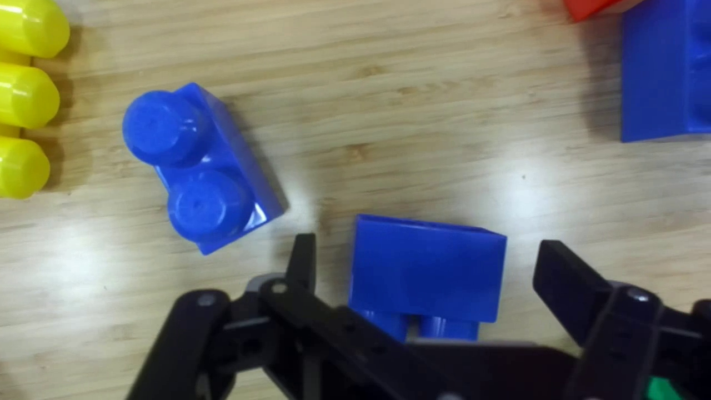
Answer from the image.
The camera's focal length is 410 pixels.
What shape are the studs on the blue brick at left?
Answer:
Round, like short cylinders
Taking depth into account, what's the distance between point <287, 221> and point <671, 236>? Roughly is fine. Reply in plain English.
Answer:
The actual distance between point <287, 221> and point <671, 236> is close to 19 centimetres.
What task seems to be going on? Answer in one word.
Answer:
Grasping
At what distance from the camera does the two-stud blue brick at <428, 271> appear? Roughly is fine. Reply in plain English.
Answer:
The estimated depth of the two-stud blue brick at <428, 271> from the camera is 17 centimetres.
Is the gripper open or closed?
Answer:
The gripper is open.
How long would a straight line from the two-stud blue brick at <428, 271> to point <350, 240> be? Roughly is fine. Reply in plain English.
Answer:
The two-stud blue brick at <428, 271> and point <350, 240> are 5 centimetres apart.
